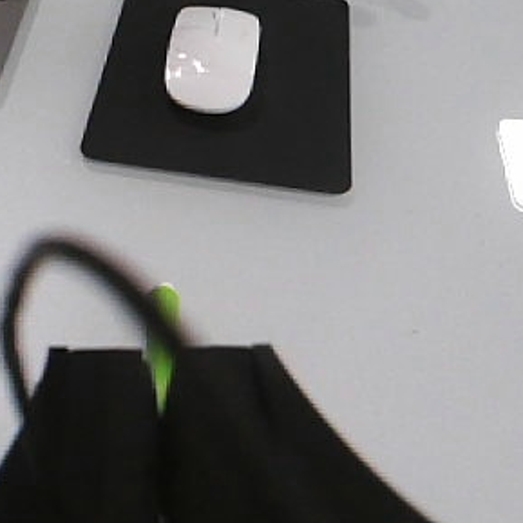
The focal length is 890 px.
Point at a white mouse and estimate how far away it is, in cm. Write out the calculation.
Position in the image: (210, 60)
Endpoints: (168, 53), (255, 66)
Apparent size = √((255 - 168)² + (66 - 53)²) = 88 px
True size ≈ 5.7 cm
Distance from the camera = focal length · true size / apparent size = 890 · 5.7 / 88 = 57.6 cm
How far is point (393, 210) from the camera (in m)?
0.519
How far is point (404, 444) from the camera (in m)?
0.415
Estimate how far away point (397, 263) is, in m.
0.492
